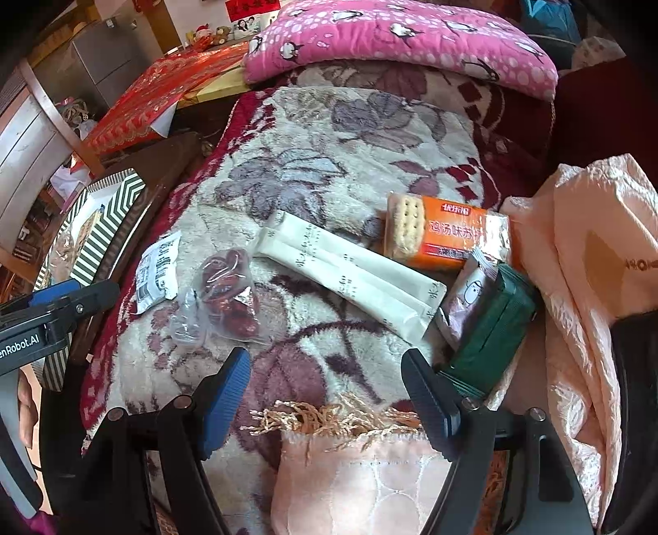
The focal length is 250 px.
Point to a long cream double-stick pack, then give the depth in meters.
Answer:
[350, 274], 0.171 meters

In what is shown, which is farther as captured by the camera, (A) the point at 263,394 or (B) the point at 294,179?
(B) the point at 294,179

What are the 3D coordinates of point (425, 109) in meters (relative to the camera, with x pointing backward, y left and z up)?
(-0.263, -0.136, 0.236)

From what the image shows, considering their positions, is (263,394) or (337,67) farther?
(337,67)

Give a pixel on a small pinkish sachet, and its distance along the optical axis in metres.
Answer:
(469,292), 0.152 metres

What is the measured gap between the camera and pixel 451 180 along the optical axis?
241 millimetres

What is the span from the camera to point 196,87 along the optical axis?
45.5 cm

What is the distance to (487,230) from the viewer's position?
0.17 m

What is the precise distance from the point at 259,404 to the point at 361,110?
357 mm

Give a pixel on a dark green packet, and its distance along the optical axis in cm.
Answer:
(494, 325), 14.0 cm

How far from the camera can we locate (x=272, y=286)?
0.20 m

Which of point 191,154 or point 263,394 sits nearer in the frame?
point 263,394

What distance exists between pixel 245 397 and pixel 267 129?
327mm

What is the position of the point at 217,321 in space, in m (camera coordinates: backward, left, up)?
(-0.159, 0.072, -0.025)

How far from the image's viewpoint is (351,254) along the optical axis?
17.6 centimetres

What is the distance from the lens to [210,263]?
0.552 feet

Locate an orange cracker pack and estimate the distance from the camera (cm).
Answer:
[446,239], 17.2 cm

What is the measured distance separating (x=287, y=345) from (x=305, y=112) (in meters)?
0.32

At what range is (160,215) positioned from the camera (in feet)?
0.92

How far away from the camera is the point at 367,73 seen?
28.3 cm

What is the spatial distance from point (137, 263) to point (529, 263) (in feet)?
1.33
